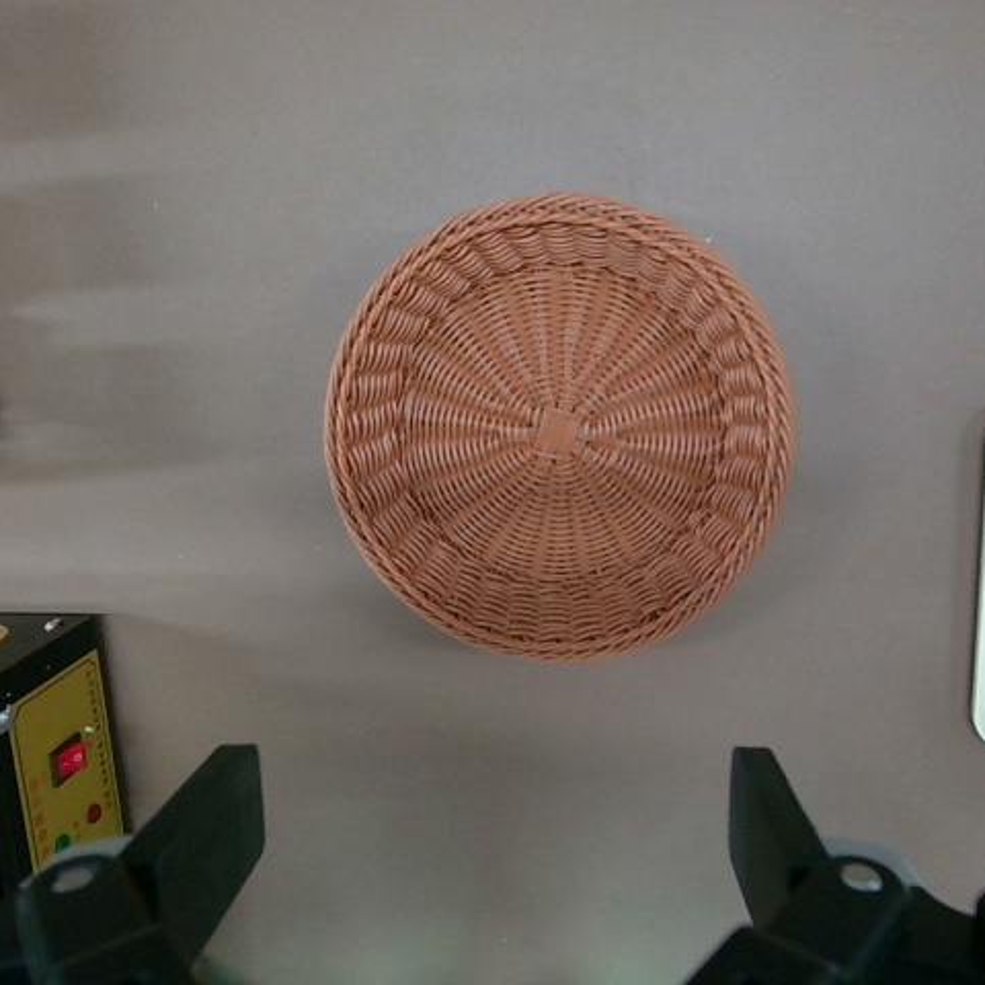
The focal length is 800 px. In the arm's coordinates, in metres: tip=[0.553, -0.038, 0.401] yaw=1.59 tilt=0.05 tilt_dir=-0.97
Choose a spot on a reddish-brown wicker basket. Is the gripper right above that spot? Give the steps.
Reddish-brown wicker basket: at (559, 429)
Spot straight below the gripper: (564, 470)
Gap right in the image ≈ -0.003 m
Gap up in the image ≈ 0.028 m
Image right, in the arm's axes = (cos(yaw), sin(yaw)) = (cos(1.59), sin(1.59)) = (-0.019, 1.000)
Image up, in the arm's axes = (-sin(yaw), cos(yaw)) = (-1.000, -0.019)
Move = gap right · image right + gap up · image up = -0.003 · (-0.019, 1.000) + 0.028 · (-1.000, -0.019) = (-0.028, -0.004) m
New position = tip + move = (0.553, -0.038) + (-0.028, -0.004) = (0.525, -0.042) m
Distance to move = √((-0.028)² + (-0.004)²) = 0.028 m
Lined up (within 0.02 m)? 0.028 ≥ 0.02, so no
